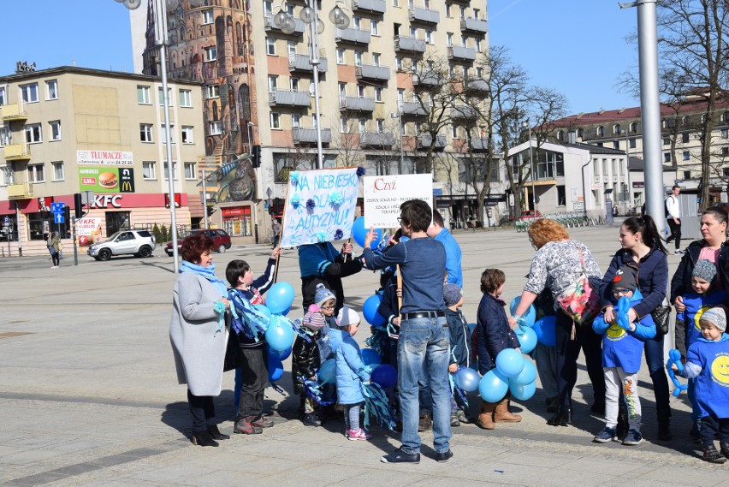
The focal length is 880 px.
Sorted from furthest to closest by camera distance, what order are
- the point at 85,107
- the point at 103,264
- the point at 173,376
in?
the point at 85,107 → the point at 103,264 → the point at 173,376

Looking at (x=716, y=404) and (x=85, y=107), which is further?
(x=85, y=107)

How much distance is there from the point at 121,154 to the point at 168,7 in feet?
36.2

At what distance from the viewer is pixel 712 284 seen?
6559 millimetres

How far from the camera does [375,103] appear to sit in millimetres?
75312

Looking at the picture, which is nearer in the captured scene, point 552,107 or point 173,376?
point 173,376

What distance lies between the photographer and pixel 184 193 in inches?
2618

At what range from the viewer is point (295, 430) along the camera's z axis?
761 centimetres

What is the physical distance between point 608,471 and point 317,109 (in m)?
28.0

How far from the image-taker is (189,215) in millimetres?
66750

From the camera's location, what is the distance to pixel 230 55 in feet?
216

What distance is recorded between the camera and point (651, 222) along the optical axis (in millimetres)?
6668

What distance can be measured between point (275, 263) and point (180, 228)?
58433 millimetres

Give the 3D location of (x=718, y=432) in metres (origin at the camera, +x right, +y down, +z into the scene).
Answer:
(2.43, 1.30, 6.03)

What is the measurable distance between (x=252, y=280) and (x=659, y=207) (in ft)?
13.2

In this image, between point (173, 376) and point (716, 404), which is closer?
point (716, 404)

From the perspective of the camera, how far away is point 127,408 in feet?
29.2

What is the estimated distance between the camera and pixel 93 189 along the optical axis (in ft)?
201

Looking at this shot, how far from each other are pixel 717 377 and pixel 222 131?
63701 mm

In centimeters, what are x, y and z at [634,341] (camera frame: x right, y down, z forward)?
(201, 73, 652)

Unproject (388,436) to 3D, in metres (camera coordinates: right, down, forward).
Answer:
(0.20, 1.60, 7.27)

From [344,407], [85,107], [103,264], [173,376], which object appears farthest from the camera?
[85,107]

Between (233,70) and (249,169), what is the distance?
25.0 feet
